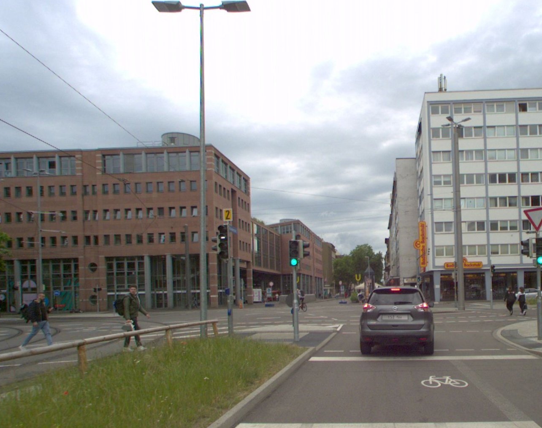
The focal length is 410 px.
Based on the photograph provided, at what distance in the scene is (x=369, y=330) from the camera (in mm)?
8766

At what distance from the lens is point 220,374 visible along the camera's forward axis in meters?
6.13

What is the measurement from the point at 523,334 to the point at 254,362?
982cm

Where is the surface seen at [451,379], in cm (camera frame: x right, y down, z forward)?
(304, 274, 618)

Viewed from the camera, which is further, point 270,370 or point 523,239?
point 523,239

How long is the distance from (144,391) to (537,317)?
2100 centimetres

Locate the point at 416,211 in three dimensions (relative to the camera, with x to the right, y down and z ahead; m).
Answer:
(22.26, -0.83, 60.73)

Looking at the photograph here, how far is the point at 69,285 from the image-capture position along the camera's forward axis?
58642mm

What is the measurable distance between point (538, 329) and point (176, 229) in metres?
47.9

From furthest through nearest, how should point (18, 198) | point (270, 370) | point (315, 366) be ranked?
point (18, 198) > point (315, 366) > point (270, 370)

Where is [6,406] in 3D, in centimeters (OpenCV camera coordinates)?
(-241, 181, 433)

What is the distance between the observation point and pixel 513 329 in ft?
44.4

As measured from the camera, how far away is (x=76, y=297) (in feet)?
192

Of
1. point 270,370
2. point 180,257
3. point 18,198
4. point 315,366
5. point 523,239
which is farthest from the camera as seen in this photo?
point 18,198

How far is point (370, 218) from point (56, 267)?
48934 mm

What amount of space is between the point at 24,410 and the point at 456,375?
6012 millimetres

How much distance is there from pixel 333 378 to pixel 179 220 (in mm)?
50544

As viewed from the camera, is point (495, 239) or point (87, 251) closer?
point (495, 239)

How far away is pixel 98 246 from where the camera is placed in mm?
58086

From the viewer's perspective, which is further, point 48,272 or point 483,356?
point 48,272

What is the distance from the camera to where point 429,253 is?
47.1 m

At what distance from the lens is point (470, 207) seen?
149 feet

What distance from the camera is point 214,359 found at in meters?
6.95
